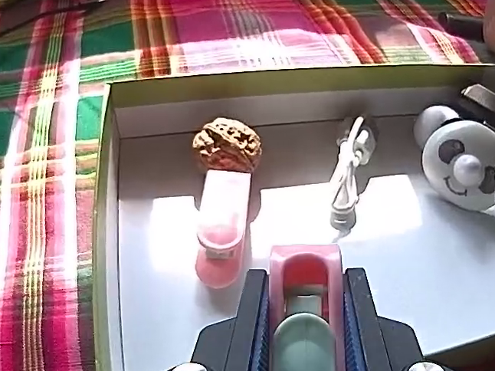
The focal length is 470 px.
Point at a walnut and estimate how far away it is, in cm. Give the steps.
Pixel: (228, 145)
Edges: (192, 141), (261, 148)
Span in the image = sqrt((261 - 192)**2 + (148 - 141)**2) = 69 px
Real span ~ 3.0 cm
Distance = focal length * real span / span in the image = 470 * 3.0 / 69 = 20.4 cm
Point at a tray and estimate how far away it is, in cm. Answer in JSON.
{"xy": [121, 256], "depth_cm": 17.7}
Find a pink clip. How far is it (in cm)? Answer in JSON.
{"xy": [305, 356], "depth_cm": 9.6}
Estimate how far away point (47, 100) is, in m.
0.239
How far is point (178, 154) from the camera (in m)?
0.220
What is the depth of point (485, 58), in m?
0.324
